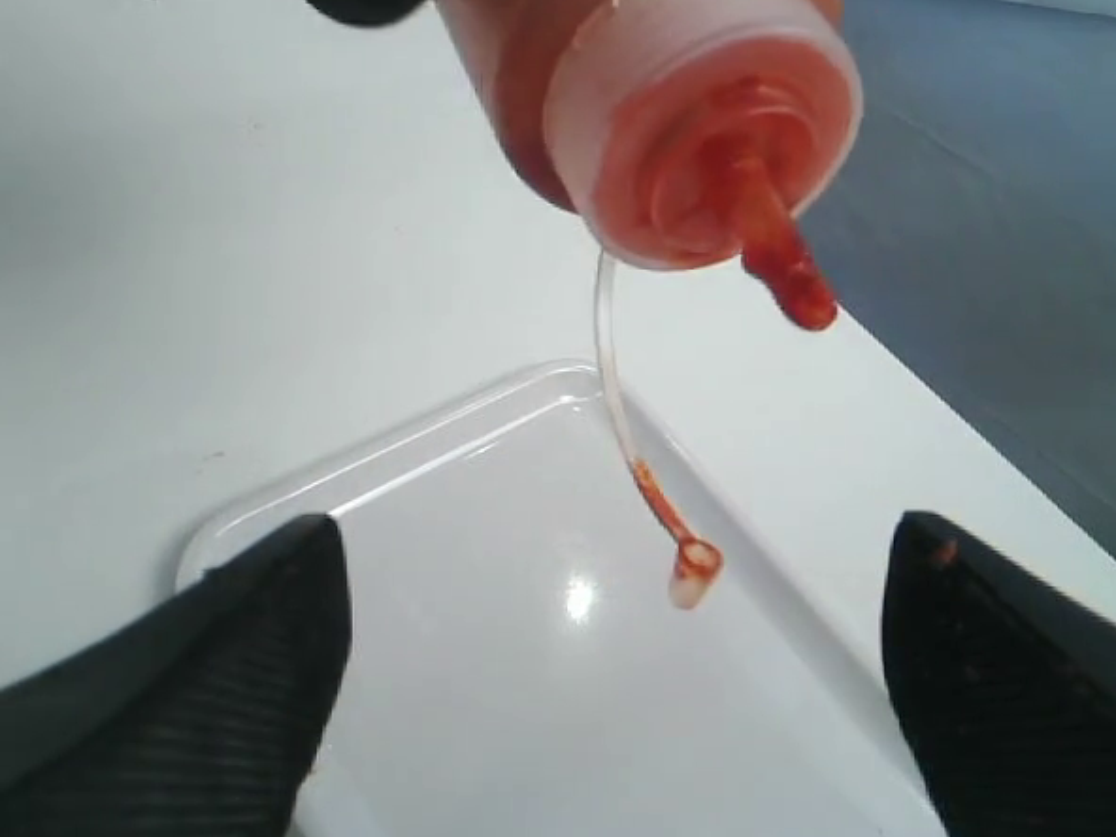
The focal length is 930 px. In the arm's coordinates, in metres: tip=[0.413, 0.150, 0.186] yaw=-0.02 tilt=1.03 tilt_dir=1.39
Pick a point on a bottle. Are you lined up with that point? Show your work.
Bottle: at (660, 102)
Where the gripper would land if lowered straight down: below the image
Error right in the image ≈ -0.005 m
Error up in the image ≈ 0.061 m
Image right, in the arm's axes = (cos(yaw), sin(yaw)) = (cos(-0.02), sin(-0.02)) = (1.000, -0.020)
Image up, in the arm's axes = (-sin(yaw), cos(yaw)) = (0.020, 1.000)
Move = error right × image right + error up × image up = -0.005 × (1.000, -0.020) + 0.061 × (0.020, 1.000) = (-0.004, 0.061) m
Target = tip + move = (0.413, 0.150) + (-0.004, 0.061) = (0.409, 0.211) m
Distance to move = √((-0.004)² + 0.061²) = 0.061 m
Lined up (within 0.02 m)? 0.061 ≥ 0.02, so no
